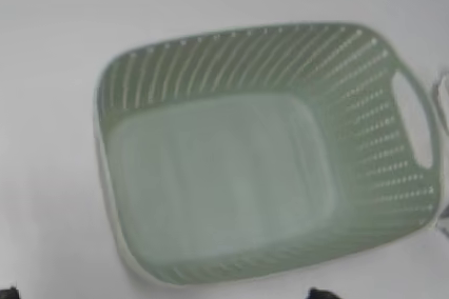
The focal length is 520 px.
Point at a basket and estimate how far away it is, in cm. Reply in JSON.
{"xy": [257, 155], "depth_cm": 37.1}
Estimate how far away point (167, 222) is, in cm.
35.2
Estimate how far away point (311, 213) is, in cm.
37.0
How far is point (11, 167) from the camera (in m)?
0.341
